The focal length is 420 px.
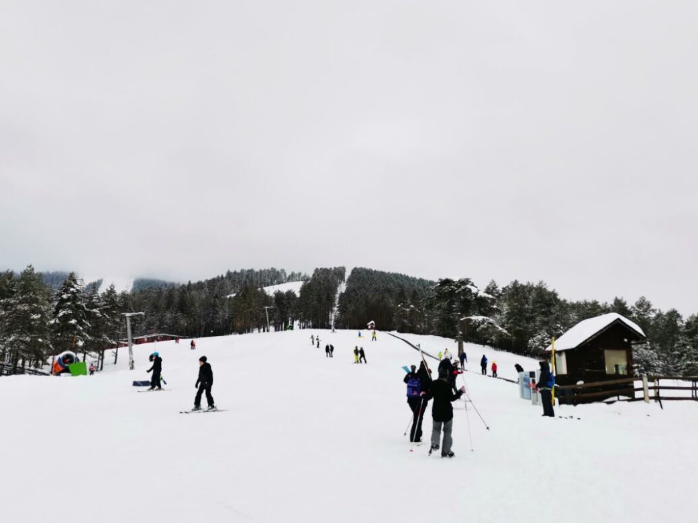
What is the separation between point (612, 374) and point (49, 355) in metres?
56.9

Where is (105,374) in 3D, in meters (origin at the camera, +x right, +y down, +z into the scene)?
(-18.06, 8.41, 31.09)

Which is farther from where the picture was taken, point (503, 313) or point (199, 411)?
point (503, 313)

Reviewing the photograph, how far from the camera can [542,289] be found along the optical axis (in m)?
77.8

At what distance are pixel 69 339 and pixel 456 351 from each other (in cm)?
4608

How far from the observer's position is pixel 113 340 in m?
62.6

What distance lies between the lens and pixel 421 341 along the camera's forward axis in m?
60.0

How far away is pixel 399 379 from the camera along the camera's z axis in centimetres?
2635

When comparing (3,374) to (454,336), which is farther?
(454,336)

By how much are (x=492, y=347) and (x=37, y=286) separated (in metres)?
66.6

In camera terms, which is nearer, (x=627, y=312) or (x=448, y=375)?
(x=448, y=375)

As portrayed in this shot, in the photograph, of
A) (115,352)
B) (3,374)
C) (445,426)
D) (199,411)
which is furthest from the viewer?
(115,352)

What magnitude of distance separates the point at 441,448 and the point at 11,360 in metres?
62.9

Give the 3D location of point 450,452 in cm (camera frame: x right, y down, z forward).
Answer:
(206, 389, 856)

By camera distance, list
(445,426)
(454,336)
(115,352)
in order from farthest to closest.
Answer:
(115,352) > (454,336) > (445,426)

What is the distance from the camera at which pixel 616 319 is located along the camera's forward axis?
22856 mm

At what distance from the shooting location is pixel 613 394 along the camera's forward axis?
18.3 m

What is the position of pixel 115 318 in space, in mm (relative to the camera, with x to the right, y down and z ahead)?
(-34217, 8436, 61438)

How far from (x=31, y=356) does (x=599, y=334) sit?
5398 centimetres

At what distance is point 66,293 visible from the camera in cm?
4972

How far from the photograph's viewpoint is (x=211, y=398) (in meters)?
13.4

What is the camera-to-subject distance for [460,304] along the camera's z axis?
47.1 metres

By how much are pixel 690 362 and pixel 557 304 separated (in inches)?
764
